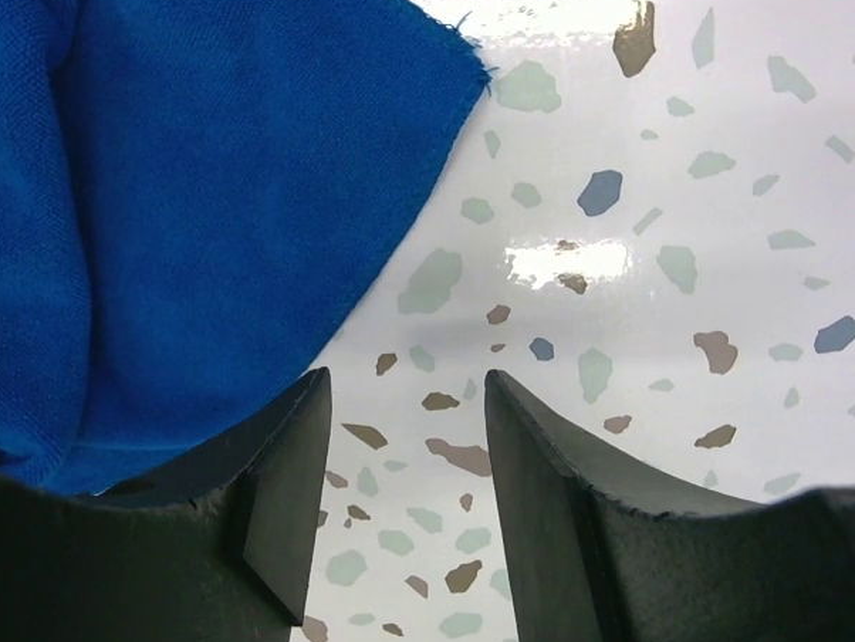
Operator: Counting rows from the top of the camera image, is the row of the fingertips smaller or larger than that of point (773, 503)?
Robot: smaller
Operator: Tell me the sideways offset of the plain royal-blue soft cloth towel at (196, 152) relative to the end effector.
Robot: 6.8 cm left
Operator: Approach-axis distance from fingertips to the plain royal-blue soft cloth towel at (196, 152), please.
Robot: 7.2 cm
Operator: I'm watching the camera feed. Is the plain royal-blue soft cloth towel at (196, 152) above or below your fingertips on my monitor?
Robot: above
